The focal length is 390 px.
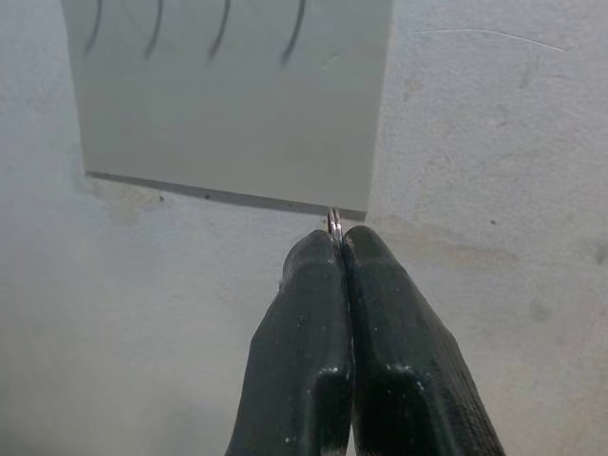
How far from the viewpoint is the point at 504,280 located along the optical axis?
0.942 feet

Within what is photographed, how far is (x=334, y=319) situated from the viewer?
2.49 inches

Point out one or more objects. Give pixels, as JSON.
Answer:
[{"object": "key ring", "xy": [334, 223]}]

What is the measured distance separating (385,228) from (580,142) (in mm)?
137

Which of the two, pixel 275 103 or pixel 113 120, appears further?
pixel 113 120

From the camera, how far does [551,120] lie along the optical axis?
0.245 meters

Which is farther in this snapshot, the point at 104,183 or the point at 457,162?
the point at 104,183

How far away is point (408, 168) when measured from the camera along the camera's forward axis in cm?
27.9

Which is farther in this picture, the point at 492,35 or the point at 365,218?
the point at 365,218

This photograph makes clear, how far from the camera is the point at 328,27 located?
26.1 cm

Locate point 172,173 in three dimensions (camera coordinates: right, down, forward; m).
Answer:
(-0.116, -0.043, 0.339)

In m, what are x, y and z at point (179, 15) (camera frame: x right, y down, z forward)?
(-0.094, -0.155, 0.289)

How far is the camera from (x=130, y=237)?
0.380m

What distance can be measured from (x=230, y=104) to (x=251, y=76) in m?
0.027

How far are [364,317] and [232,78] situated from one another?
0.878ft

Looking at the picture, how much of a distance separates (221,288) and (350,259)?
30.4cm

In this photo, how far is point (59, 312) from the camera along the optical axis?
17.73 inches

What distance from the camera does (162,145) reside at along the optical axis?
332 millimetres
